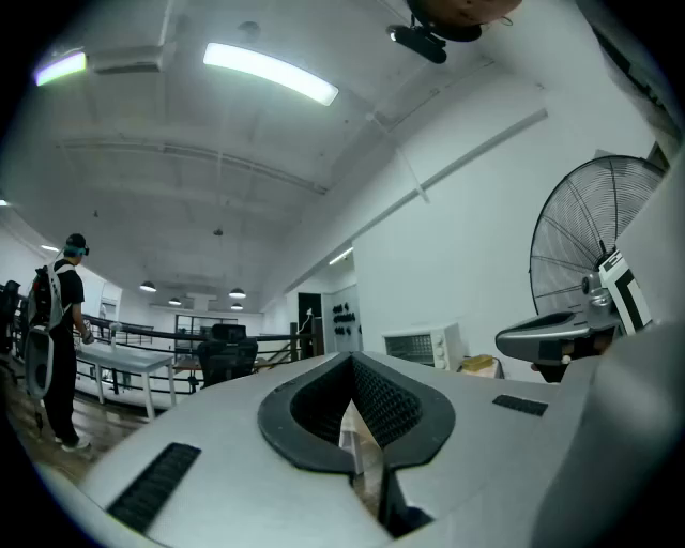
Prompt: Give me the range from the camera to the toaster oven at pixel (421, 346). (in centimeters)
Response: Approximately 98.9cm.

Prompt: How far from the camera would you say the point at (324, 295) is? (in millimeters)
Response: That's 5743mm.

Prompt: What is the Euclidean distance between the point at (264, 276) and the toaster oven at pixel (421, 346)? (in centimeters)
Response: I'd say 581.3cm.

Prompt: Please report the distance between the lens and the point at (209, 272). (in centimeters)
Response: Depth: 466.2cm.

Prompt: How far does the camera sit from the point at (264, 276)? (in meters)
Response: 5.584m from the camera.

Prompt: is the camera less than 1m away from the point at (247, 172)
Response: nope

